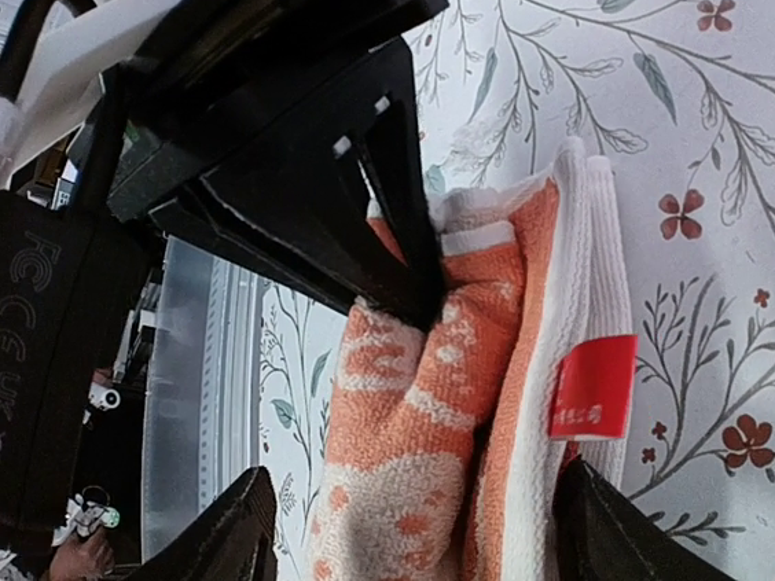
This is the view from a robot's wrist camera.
Input: From the point of view of a person staring straight into this camera, is the red tag near 594,392 toward their right or left?
(A) right (B) left
Output: (B)
Input: Does the right side of the frame lie nearer to the red tag near 594,392 than the left side does?
(A) yes (B) no
Output: (A)
